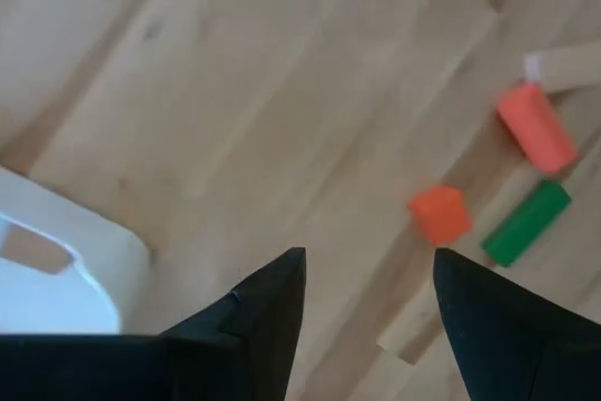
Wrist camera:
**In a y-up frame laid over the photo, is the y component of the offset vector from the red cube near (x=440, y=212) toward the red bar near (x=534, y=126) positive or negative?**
positive

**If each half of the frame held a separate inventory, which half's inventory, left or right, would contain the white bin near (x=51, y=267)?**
left

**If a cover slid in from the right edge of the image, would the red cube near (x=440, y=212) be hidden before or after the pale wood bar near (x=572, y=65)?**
after

